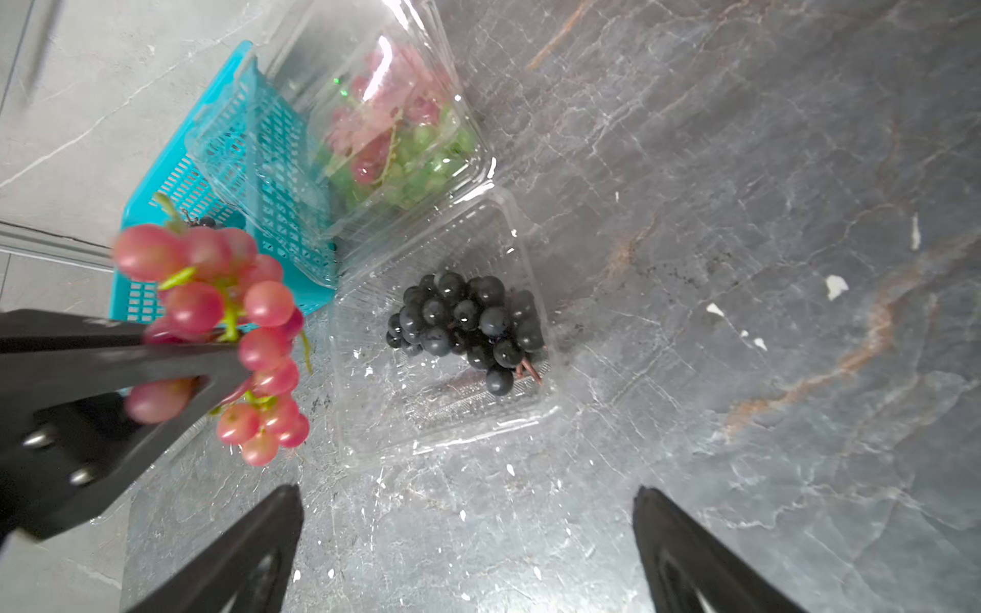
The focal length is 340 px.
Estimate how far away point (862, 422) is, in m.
0.153
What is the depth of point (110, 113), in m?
0.446
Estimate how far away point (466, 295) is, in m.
0.223
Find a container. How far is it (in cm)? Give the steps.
Location: (410, 405)
Opposite edges: (404, 243), (458, 442)
Apparent span = √((458 - 404)² + (442 - 243)²) = 206 px
Real span ≈ 17.0 cm
Depth = focal length · real span / apparent span = 340 · 17.0 / 206 = 28.1 cm
